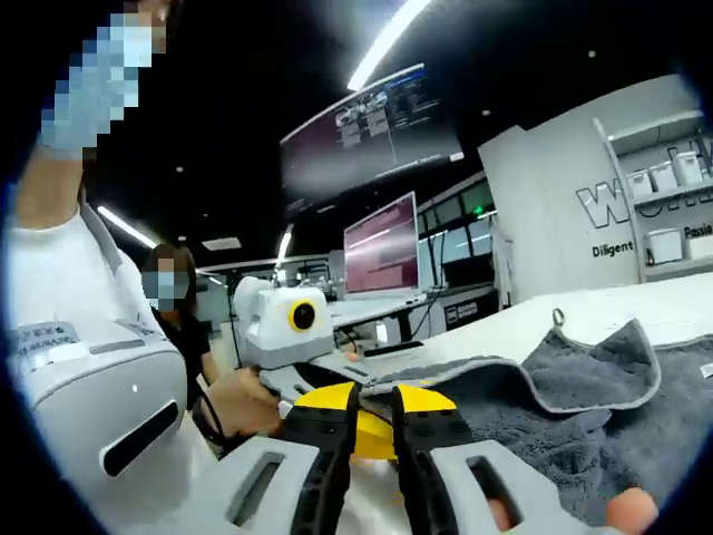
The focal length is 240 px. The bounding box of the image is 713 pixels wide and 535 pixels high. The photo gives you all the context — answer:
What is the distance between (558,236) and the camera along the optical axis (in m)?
1.939

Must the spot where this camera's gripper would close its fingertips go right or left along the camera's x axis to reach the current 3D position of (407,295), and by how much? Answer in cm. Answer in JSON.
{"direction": "right", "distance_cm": 7.7}

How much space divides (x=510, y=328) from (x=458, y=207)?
12.516 ft

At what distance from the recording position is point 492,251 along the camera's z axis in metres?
2.398

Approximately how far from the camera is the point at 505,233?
2.420m

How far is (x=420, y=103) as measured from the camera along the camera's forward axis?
49.1cm

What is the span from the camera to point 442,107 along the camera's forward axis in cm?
46.2

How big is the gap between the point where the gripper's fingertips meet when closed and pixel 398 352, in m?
0.454

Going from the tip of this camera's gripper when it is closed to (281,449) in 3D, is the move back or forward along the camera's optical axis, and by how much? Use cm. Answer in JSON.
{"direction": "back", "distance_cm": 7.3}

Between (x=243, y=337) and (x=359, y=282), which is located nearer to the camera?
(x=243, y=337)

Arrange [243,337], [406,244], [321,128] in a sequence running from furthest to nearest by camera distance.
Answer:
[321,128] → [406,244] → [243,337]

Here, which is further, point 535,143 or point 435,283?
point 435,283

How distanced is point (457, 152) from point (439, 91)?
7.97 inches

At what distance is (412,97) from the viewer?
19.65 inches

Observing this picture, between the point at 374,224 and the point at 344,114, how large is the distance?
0.386 m

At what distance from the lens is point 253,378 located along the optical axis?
178mm

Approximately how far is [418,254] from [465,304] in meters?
2.056

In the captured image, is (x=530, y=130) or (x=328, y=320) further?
(x=530, y=130)

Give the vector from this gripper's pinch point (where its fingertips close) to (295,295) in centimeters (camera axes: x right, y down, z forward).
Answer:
(-7.3, -4.0, 6.5)

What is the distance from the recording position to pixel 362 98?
1.912 feet

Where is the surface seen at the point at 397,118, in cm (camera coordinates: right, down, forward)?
(7.7, -43.0, 53.2)

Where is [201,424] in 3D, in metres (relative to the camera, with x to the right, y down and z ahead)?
(-0.172, 0.150, 0.160)

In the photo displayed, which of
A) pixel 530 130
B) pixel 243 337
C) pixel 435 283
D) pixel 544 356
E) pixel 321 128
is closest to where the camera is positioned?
pixel 243 337

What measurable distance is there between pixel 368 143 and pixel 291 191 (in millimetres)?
335

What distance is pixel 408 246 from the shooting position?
0.544 meters

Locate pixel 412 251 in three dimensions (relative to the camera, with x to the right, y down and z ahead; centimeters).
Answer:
(10.0, -5.9, 52.9)

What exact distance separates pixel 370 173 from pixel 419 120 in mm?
197
